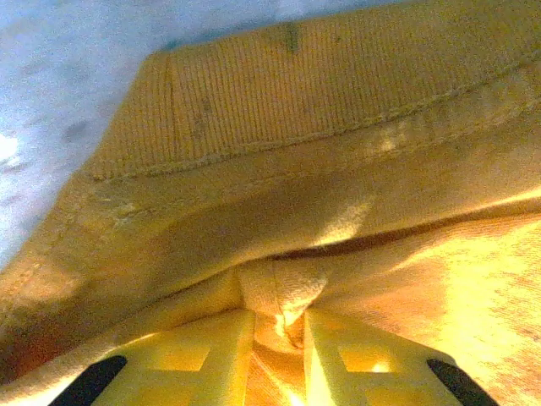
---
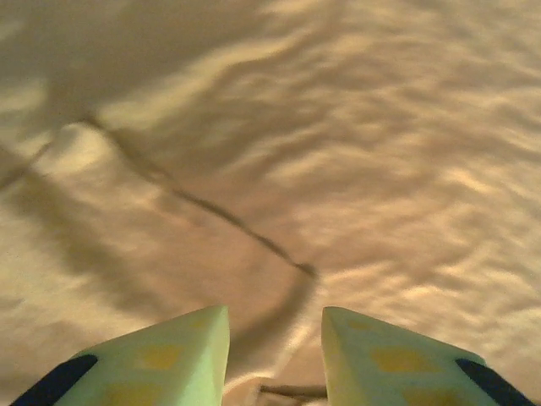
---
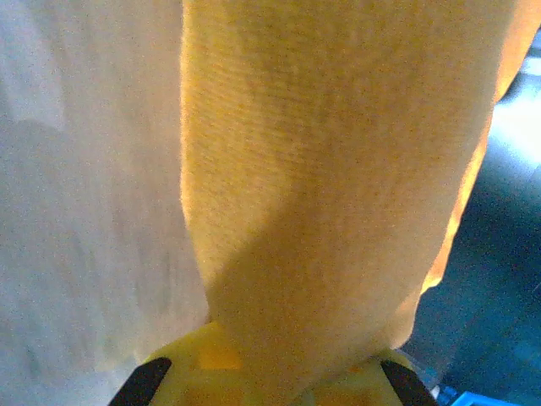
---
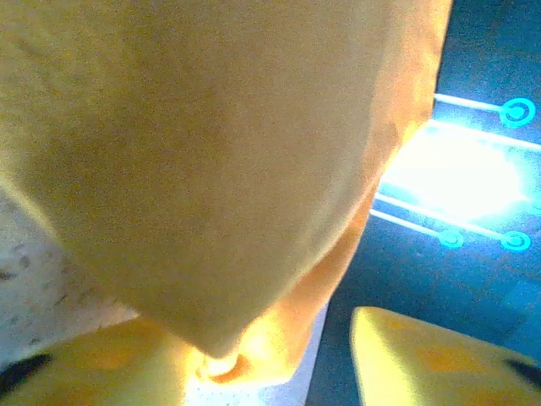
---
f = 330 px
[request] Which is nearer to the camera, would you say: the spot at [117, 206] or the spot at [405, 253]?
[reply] the spot at [117, 206]
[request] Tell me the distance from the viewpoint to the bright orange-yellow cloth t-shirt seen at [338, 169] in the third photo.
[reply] 47 millimetres
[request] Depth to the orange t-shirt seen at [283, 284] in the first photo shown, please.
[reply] 83 millimetres
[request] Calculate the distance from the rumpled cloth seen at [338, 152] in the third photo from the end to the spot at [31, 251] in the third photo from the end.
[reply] 174 millimetres
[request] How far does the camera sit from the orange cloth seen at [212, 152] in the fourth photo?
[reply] 73 millimetres
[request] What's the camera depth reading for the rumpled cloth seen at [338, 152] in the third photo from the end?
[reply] 187 millimetres
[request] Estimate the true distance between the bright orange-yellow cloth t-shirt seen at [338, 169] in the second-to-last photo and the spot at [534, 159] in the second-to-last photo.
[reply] 320 millimetres
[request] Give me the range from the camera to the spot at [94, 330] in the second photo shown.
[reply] 177 millimetres
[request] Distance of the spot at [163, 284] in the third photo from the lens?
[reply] 72 millimetres
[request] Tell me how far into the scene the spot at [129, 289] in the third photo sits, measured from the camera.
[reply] 64 millimetres
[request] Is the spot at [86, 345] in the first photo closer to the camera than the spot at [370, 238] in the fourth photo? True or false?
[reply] true
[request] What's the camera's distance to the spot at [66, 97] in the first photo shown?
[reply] 61 millimetres
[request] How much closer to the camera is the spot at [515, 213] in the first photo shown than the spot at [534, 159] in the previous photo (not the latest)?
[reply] 192 millimetres
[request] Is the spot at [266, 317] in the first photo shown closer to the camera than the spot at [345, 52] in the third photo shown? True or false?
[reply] false
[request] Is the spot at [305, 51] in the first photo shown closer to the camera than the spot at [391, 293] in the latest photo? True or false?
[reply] true
